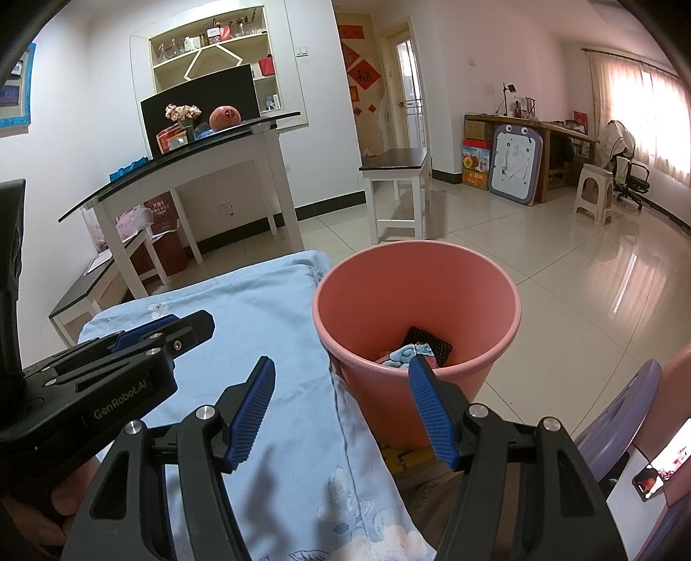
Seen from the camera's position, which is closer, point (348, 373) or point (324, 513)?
point (324, 513)

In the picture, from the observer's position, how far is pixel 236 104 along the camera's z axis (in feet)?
3.955

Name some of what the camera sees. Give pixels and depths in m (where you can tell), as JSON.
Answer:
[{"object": "purple chair", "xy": [622, 410]}, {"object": "pink bin", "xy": [510, 311], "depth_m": 0.235}]

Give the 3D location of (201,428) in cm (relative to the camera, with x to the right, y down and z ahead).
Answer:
(-4.3, 4.1, 6.4)

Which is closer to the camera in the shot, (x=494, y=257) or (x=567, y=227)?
(x=494, y=257)

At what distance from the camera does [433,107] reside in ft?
6.985

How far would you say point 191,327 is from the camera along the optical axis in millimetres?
134

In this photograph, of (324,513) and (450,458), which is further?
(324,513)

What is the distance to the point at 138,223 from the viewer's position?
1.223 meters

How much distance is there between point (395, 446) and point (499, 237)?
1.485 meters

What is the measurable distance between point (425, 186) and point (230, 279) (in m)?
2.130

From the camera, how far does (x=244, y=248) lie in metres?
1.765

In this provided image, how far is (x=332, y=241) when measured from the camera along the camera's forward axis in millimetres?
1645

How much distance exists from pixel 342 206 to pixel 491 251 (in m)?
1.257

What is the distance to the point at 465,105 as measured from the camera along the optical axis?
1972 millimetres

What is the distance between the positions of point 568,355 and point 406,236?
1.114 meters

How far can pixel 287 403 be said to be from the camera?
21.6 centimetres

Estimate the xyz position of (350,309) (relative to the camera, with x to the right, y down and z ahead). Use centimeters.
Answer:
(0.8, 2.1, 34.6)
